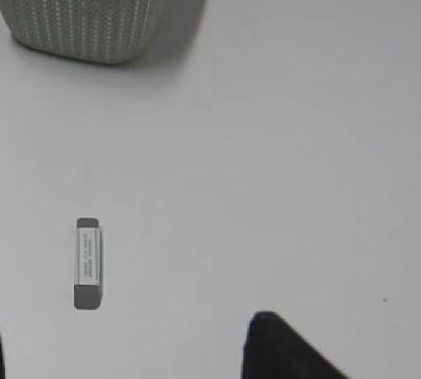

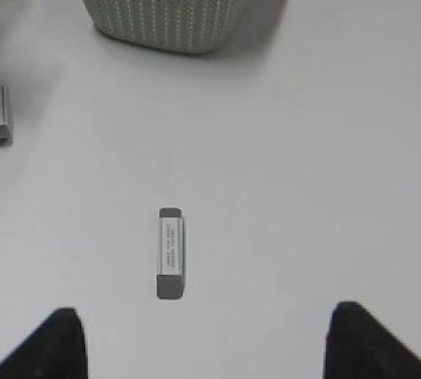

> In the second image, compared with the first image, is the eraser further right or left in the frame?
right
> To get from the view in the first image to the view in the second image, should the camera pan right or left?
left
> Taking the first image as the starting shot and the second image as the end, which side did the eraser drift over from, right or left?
left
